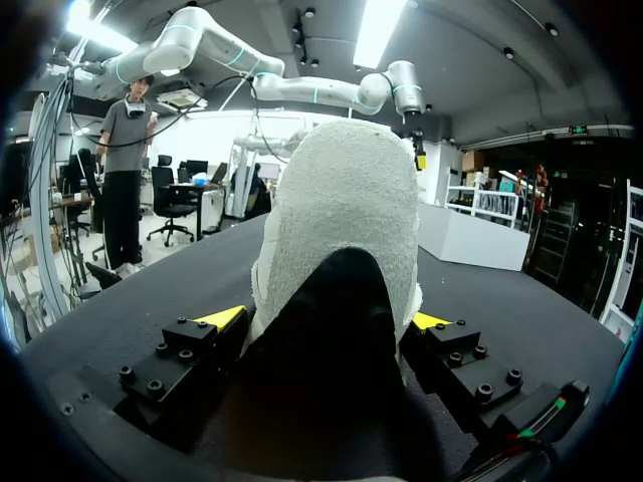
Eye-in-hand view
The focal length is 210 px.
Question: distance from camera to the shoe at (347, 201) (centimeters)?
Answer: 6.8 centimetres

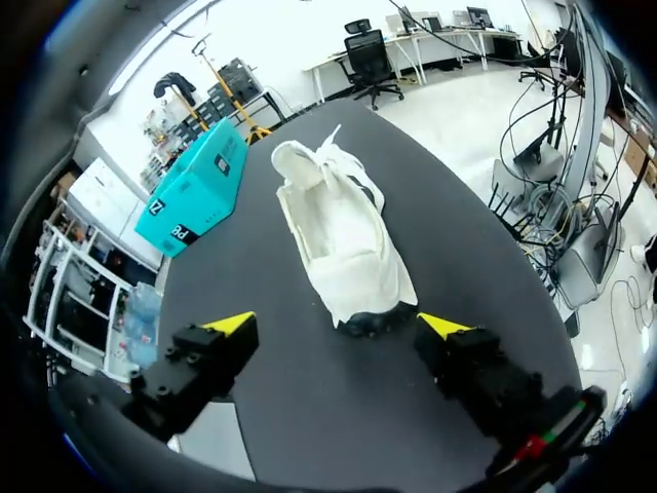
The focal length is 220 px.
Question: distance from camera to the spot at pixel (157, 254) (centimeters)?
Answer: 235.6 centimetres

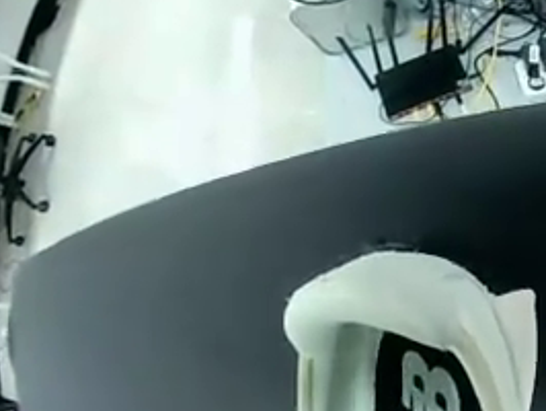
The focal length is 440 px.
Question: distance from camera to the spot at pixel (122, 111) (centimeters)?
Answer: 188.5 centimetres

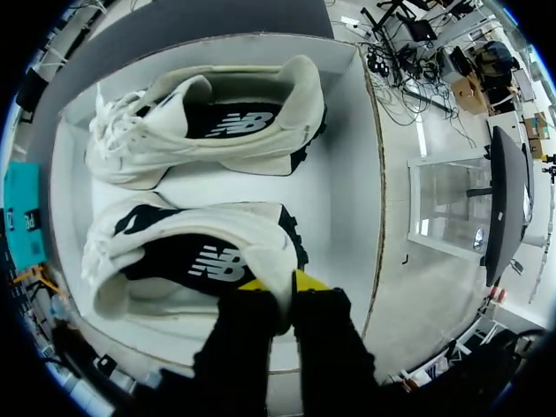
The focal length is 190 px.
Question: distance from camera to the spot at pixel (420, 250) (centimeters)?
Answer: 113.3 centimetres

